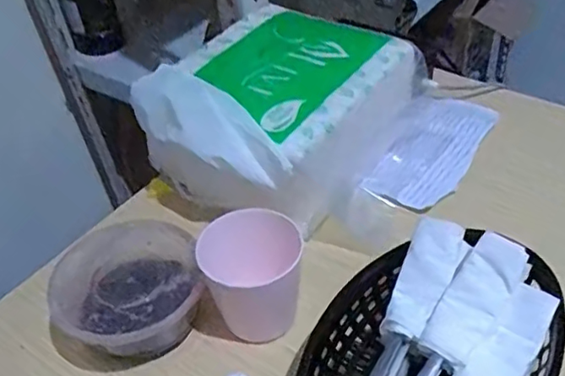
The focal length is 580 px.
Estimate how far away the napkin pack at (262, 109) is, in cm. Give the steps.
Endpoints: (132, 83), (384, 152)
True size ≈ 24.7 cm
Apparent size = √((384 − 132)² + (152 − 83)²) = 261 px
Depth = focal length × true size ÷ apparent size = 580 × 24.7 ÷ 261 = 54.9 cm
